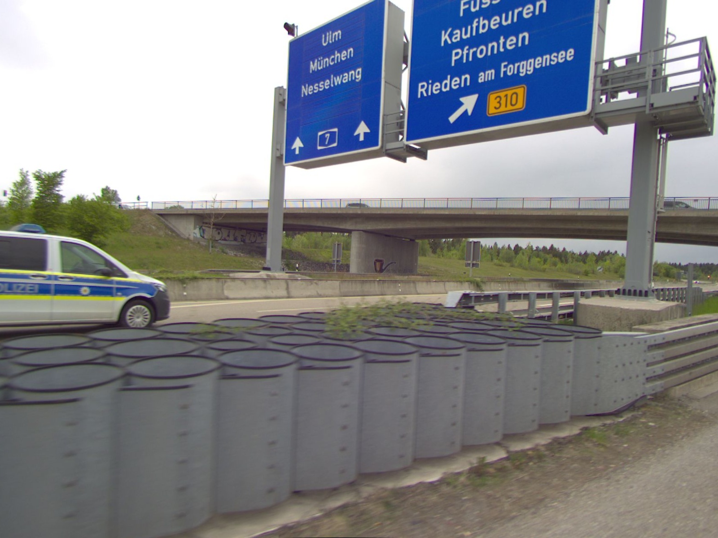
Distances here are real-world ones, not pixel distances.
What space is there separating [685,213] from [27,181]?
219ft

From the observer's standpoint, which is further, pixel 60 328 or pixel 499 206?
pixel 499 206

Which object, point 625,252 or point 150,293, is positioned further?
point 625,252

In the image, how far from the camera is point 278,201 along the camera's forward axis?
21.1 meters

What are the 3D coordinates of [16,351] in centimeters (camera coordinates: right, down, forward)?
(-548, 127, 683)

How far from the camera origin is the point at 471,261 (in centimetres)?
3604

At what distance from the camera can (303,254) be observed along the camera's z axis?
71.7 meters

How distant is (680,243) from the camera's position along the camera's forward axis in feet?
168

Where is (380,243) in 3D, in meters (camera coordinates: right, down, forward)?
(2.71, -3.13, 55.74)

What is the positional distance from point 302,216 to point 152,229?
20.1m

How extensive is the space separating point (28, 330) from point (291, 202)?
1834 inches

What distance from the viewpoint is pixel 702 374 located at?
615 centimetres

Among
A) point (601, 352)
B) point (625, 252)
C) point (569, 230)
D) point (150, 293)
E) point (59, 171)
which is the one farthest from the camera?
point (569, 230)

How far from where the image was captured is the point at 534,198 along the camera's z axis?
147 ft

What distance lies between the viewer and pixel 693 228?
138ft

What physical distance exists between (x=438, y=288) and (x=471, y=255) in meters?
6.99

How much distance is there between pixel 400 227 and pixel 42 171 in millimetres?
36238

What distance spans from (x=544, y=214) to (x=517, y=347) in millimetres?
44272

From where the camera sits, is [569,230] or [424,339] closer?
[424,339]

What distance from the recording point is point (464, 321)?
16.3ft

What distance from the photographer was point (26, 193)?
47528mm

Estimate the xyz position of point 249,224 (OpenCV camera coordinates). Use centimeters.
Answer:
(-1644, -632, 6537)

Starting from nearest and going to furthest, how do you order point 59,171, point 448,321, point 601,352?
point 601,352 < point 448,321 < point 59,171
